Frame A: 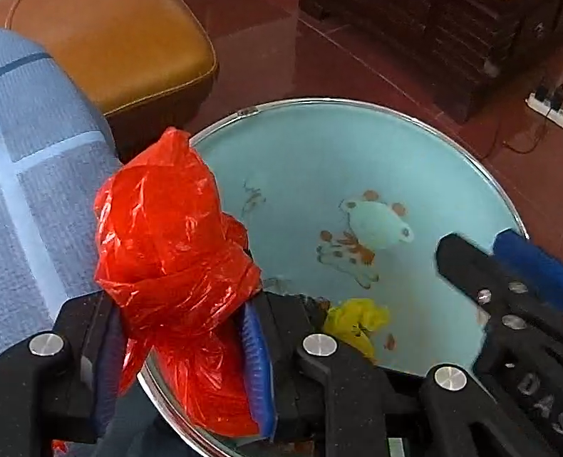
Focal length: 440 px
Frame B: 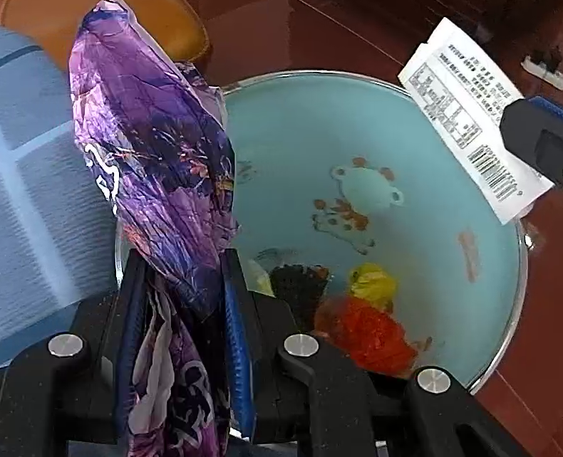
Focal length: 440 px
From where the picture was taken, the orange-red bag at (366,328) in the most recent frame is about 30.9 cm away.
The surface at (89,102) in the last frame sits 11.4 cm from the camera.
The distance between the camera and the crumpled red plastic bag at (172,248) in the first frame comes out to 9.0 cm.
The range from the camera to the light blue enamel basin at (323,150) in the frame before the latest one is 29.4 cm.
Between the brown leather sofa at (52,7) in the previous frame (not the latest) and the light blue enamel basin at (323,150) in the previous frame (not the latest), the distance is 73.3 cm.
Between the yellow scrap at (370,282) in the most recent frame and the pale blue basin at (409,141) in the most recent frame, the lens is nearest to the pale blue basin.
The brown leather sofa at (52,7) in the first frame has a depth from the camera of 70.5 cm.
